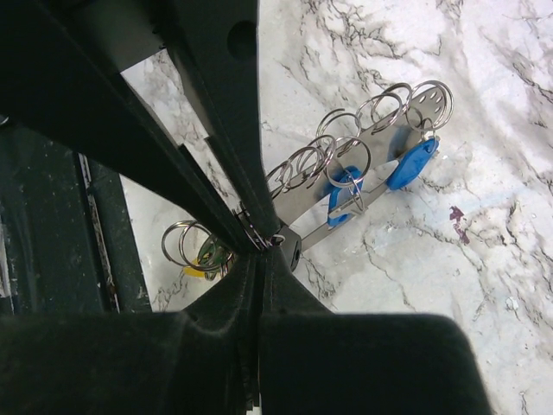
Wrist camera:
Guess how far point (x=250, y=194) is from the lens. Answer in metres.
about 0.112 m
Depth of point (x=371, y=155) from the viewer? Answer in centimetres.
about 17.3 cm
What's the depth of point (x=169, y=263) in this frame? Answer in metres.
about 0.230 m
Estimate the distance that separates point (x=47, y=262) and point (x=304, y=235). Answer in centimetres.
about 18.4 cm
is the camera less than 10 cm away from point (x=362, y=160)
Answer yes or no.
no
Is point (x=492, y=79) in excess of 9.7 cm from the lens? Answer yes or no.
yes
